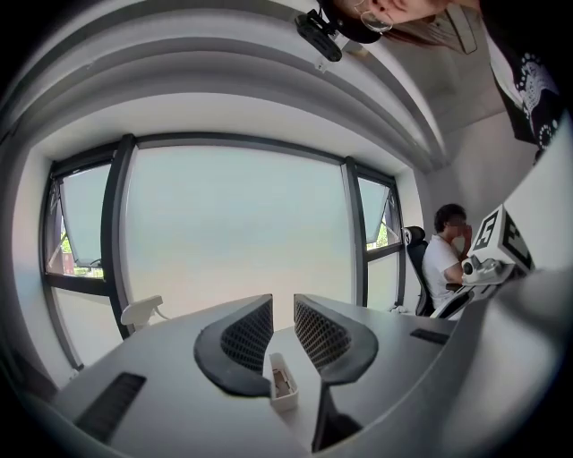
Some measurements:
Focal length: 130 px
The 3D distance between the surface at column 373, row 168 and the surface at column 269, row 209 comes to 1.20 m.
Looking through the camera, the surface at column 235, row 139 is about 0.72 m away.
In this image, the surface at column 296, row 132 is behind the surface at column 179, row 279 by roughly 0.13 m.
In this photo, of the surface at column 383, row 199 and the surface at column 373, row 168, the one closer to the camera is the surface at column 373, row 168.
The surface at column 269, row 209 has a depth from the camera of 0.84 m.
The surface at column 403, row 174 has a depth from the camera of 1.25 m.
